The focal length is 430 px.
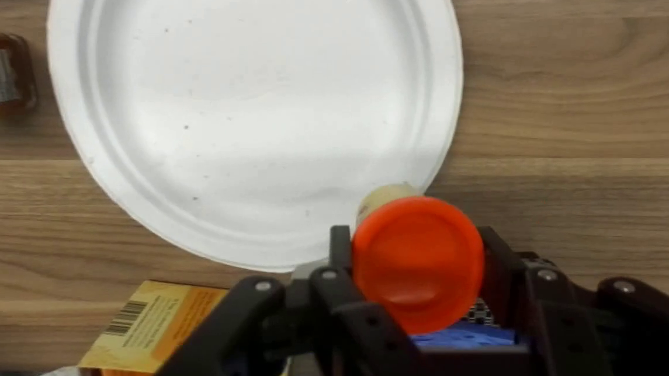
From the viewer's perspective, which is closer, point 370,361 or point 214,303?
point 370,361

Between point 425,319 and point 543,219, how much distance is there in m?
0.154

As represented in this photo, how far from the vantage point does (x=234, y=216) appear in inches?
10.66

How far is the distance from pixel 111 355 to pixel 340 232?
0.163m

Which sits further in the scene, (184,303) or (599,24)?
(184,303)

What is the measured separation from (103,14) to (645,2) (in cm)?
28.2

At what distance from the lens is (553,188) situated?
0.857 feet

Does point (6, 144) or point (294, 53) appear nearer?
point (294, 53)

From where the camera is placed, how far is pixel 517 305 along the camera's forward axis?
0.422 ft

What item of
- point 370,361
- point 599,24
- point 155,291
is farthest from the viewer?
point 155,291

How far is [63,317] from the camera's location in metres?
0.314

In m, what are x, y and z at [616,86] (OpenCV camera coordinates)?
(0.157, -0.057, 0.239)

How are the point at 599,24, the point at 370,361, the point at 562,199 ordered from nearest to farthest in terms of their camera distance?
1. the point at 370,361
2. the point at 599,24
3. the point at 562,199

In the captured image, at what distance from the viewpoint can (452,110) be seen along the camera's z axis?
228mm

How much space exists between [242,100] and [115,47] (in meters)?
0.073

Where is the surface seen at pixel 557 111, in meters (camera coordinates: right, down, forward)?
(0.127, -0.043, 0.245)

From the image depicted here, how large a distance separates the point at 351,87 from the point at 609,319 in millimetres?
173

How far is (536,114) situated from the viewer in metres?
0.247

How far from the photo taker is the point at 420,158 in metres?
0.241

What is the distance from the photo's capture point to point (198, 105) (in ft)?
0.829

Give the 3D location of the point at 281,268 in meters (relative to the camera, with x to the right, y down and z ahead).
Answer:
(-0.033, 0.051, 0.269)

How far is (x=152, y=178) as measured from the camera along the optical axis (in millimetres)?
259

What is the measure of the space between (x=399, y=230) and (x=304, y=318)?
5.0cm
